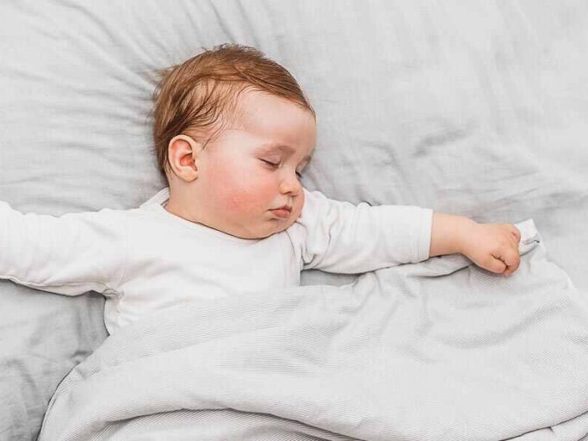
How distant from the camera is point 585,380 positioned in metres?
1.13

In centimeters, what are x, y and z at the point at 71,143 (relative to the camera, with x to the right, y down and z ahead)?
(-32, -11, 126)

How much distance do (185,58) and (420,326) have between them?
1.74ft

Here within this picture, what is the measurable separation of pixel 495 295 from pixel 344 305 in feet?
0.72

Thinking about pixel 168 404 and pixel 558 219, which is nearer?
pixel 168 404

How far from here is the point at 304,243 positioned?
4.41 feet

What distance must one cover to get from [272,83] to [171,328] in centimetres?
38

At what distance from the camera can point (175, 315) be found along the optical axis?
1.16m

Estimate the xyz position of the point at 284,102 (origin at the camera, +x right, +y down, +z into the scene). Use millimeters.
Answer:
(-14, -168, 1262)

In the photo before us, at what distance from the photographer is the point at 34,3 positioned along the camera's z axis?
4.21ft

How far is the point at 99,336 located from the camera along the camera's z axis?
1280 millimetres

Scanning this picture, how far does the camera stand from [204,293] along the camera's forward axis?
1.24m

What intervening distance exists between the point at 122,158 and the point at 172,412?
41 cm

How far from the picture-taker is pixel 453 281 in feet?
4.35

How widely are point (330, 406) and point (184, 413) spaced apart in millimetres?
177

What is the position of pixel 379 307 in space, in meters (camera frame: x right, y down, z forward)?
(0.12, 0.12, 1.27)

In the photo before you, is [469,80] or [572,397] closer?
[572,397]

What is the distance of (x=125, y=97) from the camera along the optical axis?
1309 millimetres

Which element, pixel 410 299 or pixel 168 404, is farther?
pixel 410 299

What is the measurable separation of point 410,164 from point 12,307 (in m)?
0.61

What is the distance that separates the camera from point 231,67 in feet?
4.16
